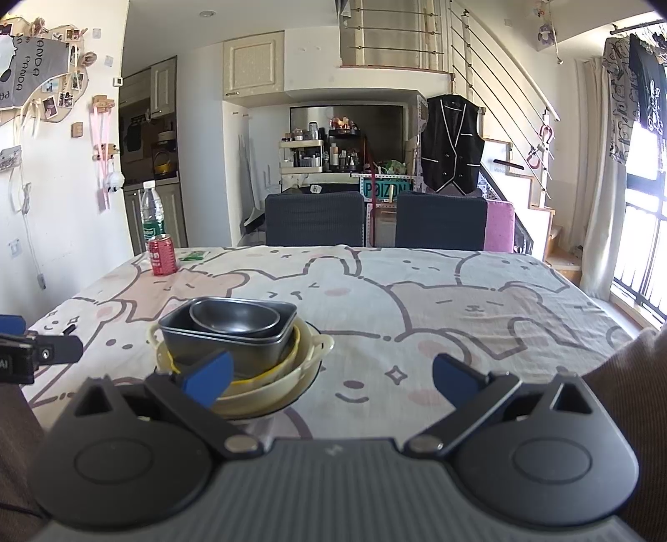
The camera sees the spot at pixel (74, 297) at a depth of 57.7cm.
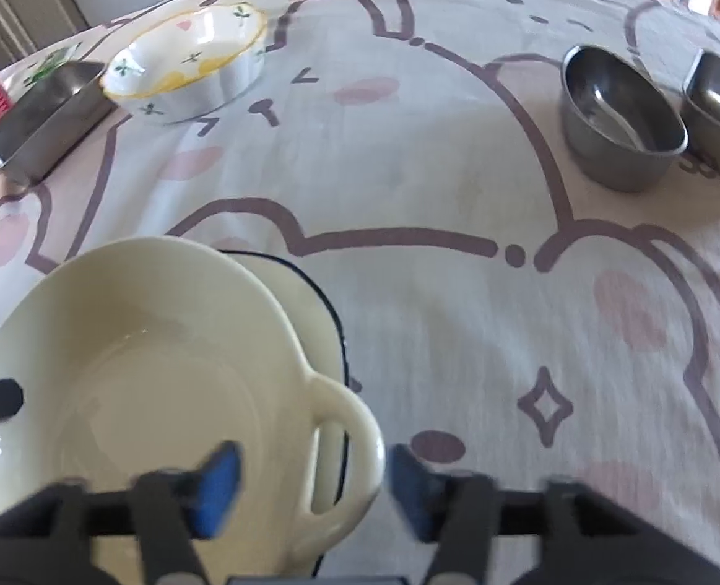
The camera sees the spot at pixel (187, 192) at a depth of 29.7cm.
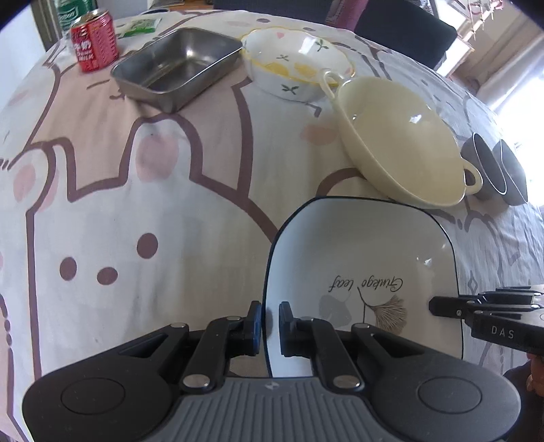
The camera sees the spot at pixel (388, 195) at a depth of 23.7cm.
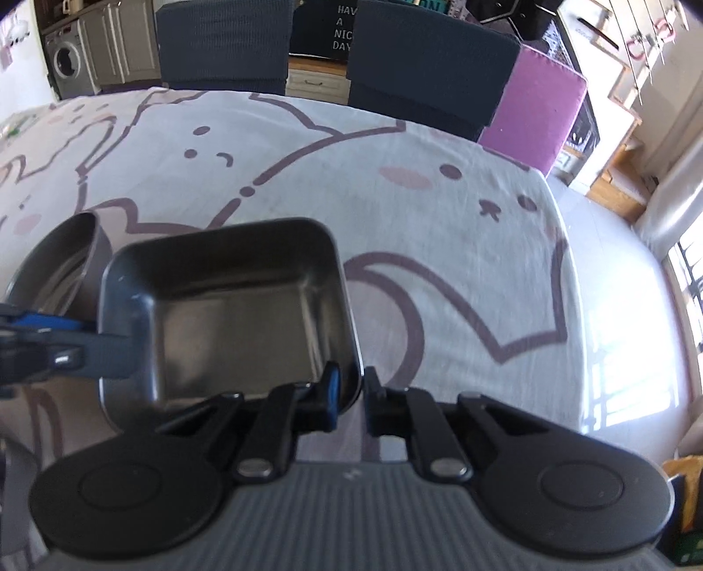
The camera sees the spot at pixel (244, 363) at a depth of 17.1cm.
